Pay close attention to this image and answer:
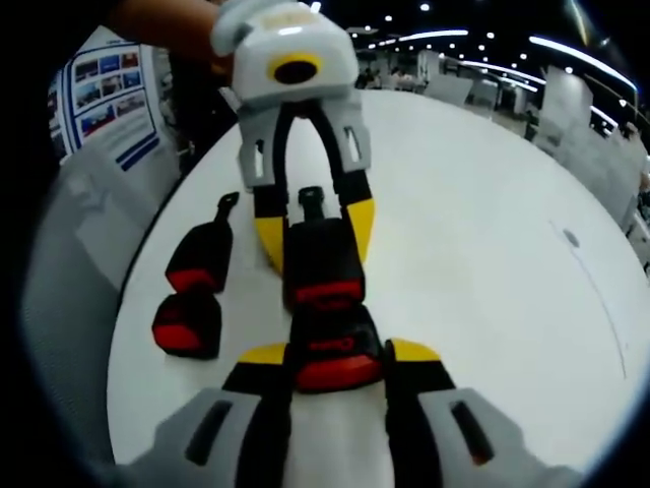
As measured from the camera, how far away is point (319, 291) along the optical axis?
0.403 ft

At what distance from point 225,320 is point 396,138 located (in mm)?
422

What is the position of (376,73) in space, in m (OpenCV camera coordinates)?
(1.126, -4.514, 4.044)

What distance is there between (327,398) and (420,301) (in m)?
0.091

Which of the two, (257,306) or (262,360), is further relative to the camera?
(257,306)

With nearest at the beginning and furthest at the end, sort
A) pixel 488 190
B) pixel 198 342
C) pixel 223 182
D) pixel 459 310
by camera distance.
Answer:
pixel 198 342 → pixel 459 310 → pixel 488 190 → pixel 223 182

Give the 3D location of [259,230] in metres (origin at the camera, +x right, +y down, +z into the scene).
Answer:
(-0.052, -0.014, 0.146)

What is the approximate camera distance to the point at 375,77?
4.085 m

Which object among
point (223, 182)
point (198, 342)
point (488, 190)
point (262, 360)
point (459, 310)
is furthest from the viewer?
point (223, 182)

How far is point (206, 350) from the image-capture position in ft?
0.356

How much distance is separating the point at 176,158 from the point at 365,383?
1.981m

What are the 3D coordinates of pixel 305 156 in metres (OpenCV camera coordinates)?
(-0.044, -0.154, 0.327)

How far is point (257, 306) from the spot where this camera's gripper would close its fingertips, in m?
0.066

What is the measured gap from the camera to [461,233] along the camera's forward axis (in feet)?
0.611

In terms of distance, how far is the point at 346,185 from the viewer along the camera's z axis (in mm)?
146

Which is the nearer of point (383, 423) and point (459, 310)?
point (383, 423)

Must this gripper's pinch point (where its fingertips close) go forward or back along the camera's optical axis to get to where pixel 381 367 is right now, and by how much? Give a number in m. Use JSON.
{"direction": "back", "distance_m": 0.028}

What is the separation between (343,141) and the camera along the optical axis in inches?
5.38

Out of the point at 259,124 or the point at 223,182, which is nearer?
the point at 259,124

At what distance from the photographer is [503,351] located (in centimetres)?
10.5

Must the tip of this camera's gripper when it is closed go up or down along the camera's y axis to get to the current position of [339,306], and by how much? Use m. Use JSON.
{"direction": "up", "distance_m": 0.029}

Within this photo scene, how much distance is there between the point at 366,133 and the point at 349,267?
97mm

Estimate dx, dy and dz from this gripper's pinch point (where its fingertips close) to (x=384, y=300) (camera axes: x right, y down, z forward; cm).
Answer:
(3.3, -2.6, 2.0)

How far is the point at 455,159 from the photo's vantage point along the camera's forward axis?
314 millimetres

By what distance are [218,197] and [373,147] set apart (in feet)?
0.861

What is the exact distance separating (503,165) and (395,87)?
5379mm

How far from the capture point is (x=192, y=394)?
9.8 centimetres
